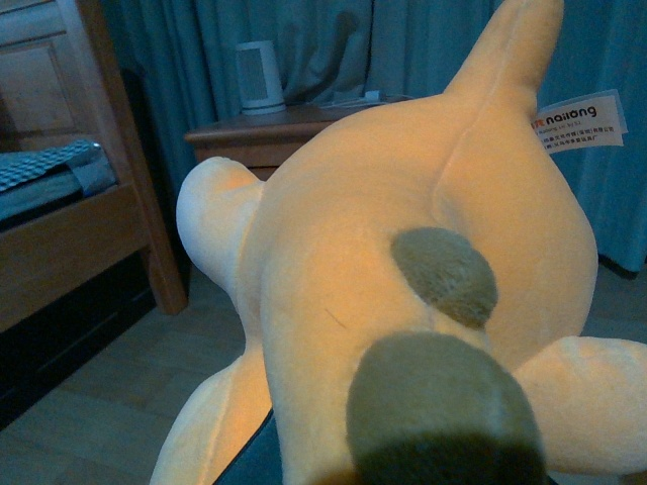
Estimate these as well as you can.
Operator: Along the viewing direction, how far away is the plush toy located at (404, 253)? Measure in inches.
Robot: 2.7 in.
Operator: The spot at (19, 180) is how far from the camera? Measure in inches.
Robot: 31.3 in.
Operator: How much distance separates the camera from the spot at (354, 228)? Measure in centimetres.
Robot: 7.3 cm.
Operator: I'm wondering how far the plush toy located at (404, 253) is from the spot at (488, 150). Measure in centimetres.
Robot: 7.2 cm.
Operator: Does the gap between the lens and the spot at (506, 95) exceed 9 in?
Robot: No.
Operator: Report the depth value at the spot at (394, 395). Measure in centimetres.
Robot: 5.8 cm.
